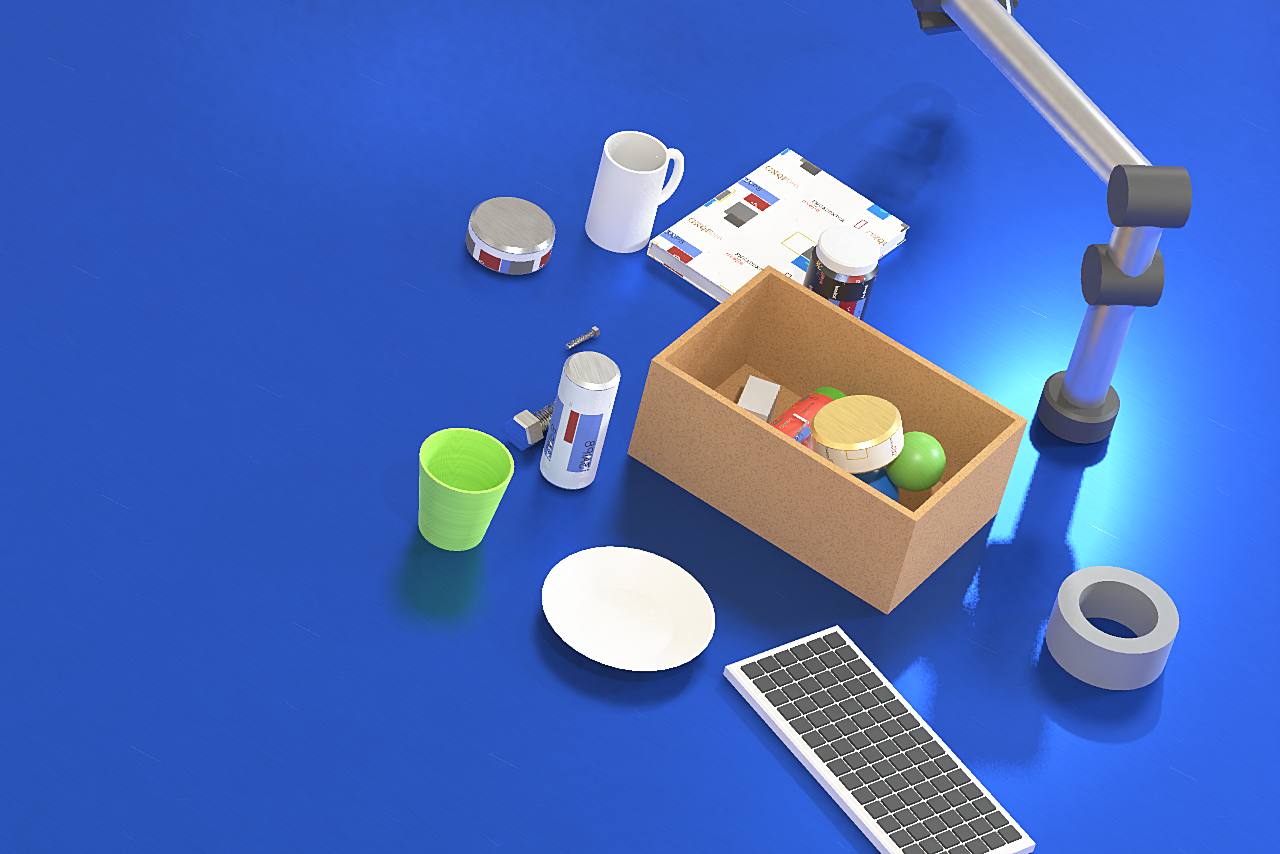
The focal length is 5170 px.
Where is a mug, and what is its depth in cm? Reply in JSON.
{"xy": [630, 190], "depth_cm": 506.3}
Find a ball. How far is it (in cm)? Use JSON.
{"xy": [917, 463], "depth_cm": 480.9}
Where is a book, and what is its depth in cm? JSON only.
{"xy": [768, 226], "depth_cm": 516.3}
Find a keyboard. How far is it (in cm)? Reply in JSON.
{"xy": [873, 750], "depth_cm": 463.6}
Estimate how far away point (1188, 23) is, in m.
5.593
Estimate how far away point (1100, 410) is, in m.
5.023
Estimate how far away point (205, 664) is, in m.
4.578
